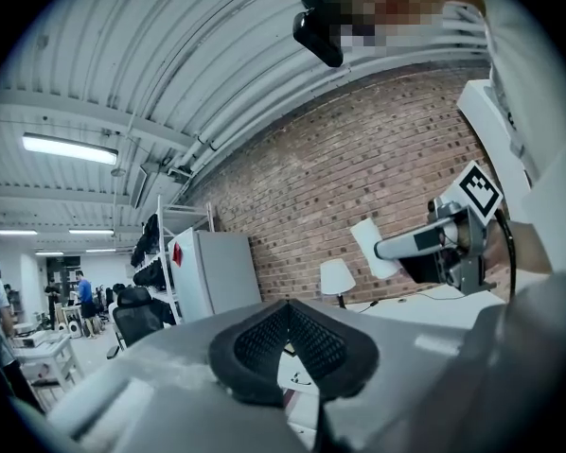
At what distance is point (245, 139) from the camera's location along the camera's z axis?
145.5 centimetres

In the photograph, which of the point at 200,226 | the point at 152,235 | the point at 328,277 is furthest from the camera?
the point at 200,226

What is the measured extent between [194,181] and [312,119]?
191.1 centimetres

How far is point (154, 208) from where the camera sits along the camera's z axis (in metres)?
2.25

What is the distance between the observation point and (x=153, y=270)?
38.36 inches

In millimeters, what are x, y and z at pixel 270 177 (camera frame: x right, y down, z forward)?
(-117, -454, 1272)

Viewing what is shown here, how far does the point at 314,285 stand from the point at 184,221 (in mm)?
1627

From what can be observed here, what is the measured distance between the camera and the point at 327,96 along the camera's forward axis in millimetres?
1009

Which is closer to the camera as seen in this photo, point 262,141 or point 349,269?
point 349,269

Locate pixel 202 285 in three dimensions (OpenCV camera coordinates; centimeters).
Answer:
(-51.3, 37.4, 80.1)

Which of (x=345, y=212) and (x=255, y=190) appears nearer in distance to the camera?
(x=345, y=212)

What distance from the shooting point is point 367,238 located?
0.17 m

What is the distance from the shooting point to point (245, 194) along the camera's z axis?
4.655 ft

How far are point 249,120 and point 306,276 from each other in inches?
59.66

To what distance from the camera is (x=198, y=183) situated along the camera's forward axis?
193.3 cm

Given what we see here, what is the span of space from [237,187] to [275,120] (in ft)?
2.69

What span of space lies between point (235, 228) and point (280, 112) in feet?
4.22

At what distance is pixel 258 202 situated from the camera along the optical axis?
1.33 metres

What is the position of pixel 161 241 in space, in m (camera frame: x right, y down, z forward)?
(-1.094, 0.138, 1.059)

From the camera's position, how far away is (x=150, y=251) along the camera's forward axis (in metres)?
1.38

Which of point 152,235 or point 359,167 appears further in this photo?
point 152,235

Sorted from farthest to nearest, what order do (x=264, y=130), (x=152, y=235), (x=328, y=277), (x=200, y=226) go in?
(x=200, y=226) > (x=264, y=130) > (x=152, y=235) > (x=328, y=277)

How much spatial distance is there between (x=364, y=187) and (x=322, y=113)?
77.6cm
